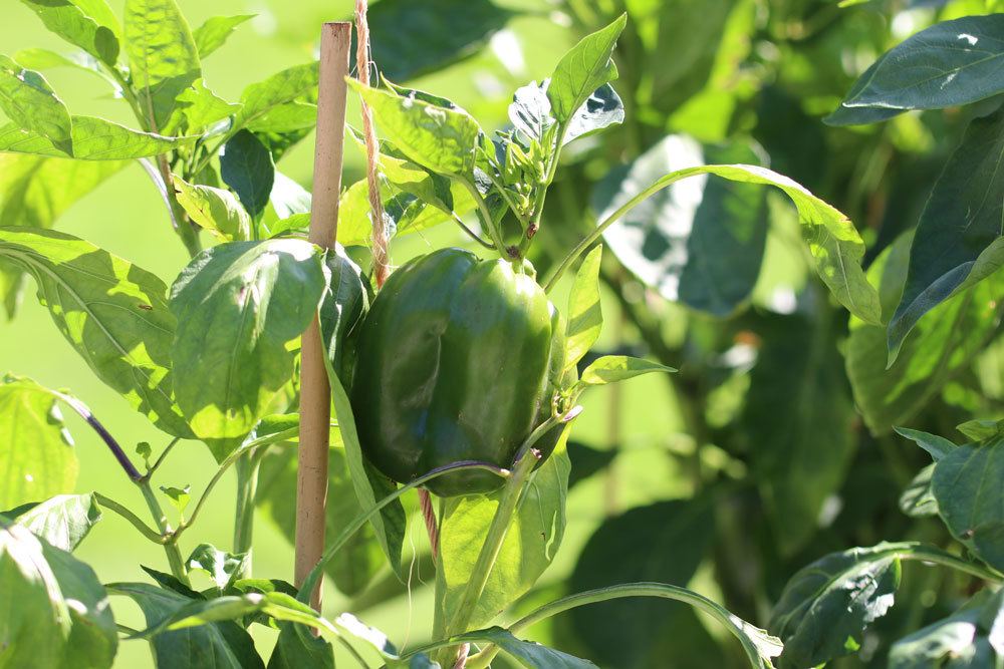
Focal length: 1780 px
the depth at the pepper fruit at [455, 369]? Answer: 0.657 m.
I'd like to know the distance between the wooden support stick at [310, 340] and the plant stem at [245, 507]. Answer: 0.094 m.
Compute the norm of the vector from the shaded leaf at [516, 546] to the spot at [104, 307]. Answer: 0.185 m.
